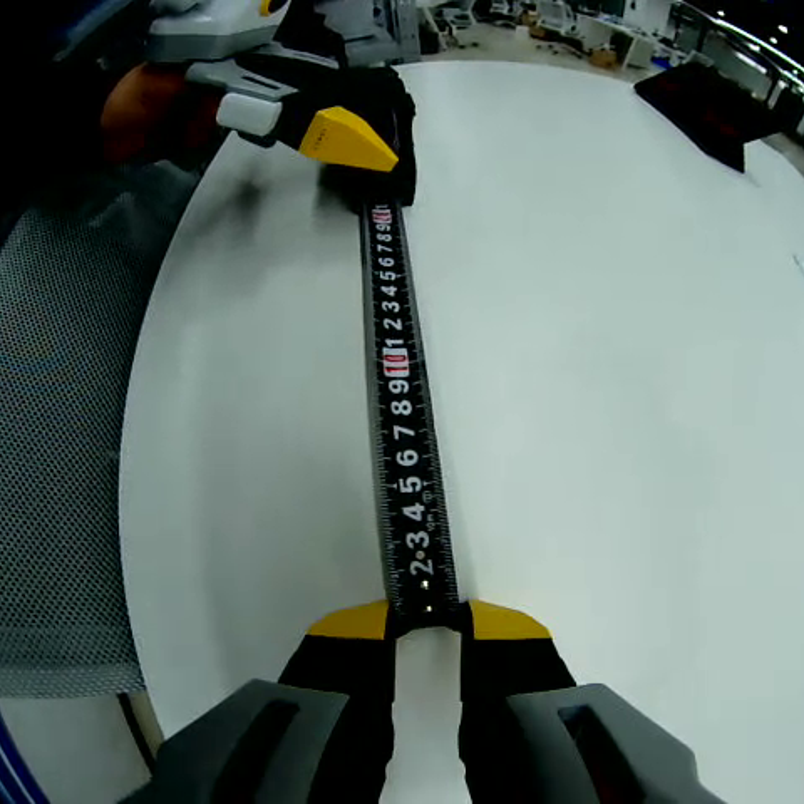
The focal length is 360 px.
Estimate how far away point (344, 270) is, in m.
0.173
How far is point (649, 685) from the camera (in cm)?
10.5
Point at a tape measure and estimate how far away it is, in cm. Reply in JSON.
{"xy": [412, 511], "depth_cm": 11.4}
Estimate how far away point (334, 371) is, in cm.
15.5
